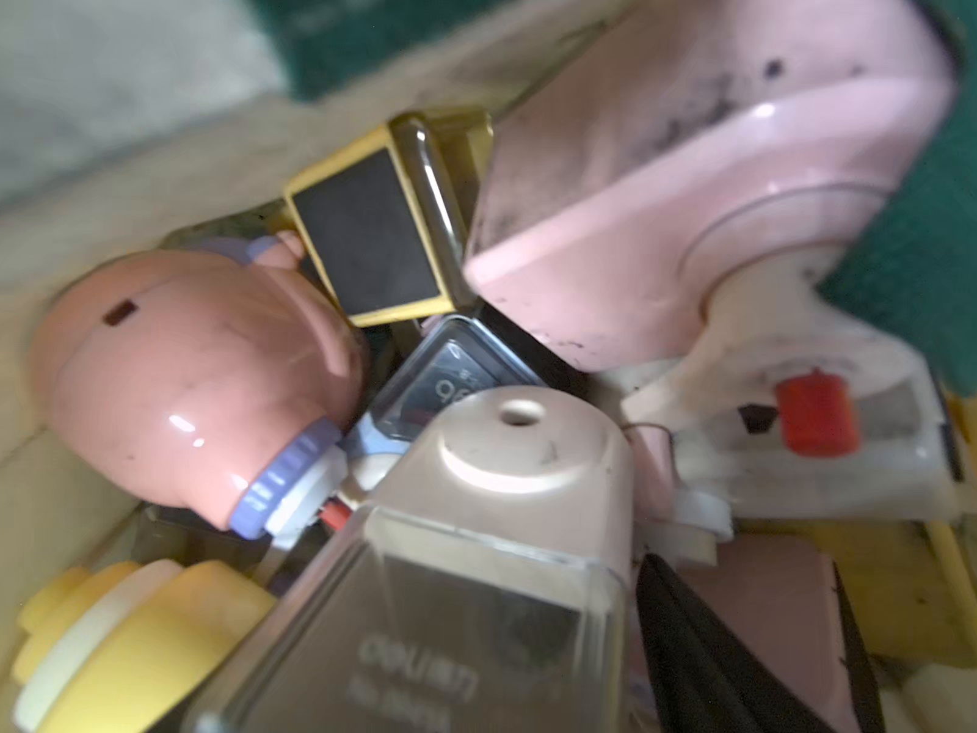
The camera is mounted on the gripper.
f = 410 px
How far off is the pencil sharpeners at [519, 457] from the fingertips in each gripper direction? Give it in inches. Number only. Count right and down and forward as positive.
(0.2, -1.4, 0.1)

